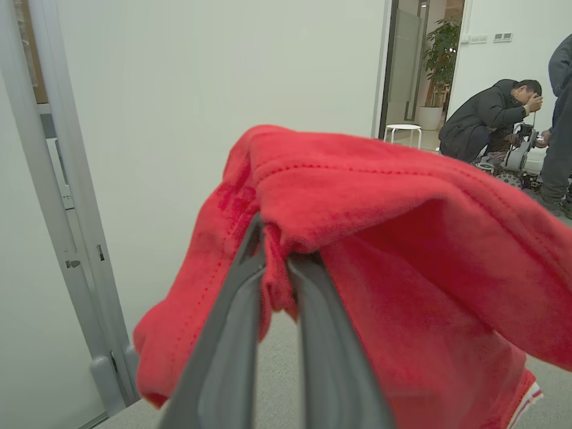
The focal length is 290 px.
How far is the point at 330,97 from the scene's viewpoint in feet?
2.974

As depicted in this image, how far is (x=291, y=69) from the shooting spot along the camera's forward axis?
773mm

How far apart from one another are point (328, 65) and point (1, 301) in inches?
37.43

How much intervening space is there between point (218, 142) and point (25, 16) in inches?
15.44

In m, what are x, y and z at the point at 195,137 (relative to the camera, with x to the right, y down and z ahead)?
(-0.199, -0.172, 0.629)

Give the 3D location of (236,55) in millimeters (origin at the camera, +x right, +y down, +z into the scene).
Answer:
(-114, -366, 648)

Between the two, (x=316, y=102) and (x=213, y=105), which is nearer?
(x=213, y=105)

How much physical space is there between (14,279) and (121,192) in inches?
9.23

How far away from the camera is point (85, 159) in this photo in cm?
49.7

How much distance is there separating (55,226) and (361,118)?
94.9 centimetres

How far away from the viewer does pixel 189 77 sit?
588mm

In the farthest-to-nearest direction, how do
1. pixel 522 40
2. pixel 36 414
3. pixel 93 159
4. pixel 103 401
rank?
pixel 522 40, pixel 103 401, pixel 36 414, pixel 93 159

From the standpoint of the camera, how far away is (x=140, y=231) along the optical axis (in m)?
0.597

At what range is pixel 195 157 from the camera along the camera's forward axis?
64.0 centimetres

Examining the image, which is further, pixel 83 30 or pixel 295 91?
pixel 295 91

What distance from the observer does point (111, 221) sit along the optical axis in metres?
0.554

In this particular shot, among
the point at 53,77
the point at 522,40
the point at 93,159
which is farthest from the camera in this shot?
the point at 522,40

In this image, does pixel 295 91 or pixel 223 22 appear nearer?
pixel 223 22

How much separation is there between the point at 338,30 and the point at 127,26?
60.1 cm

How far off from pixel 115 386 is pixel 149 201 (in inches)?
17.92

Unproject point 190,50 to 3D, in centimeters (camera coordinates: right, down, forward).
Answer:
(-19.7, -34.0, 57.5)

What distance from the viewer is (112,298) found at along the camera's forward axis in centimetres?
59.9

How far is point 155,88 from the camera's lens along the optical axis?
1.798ft
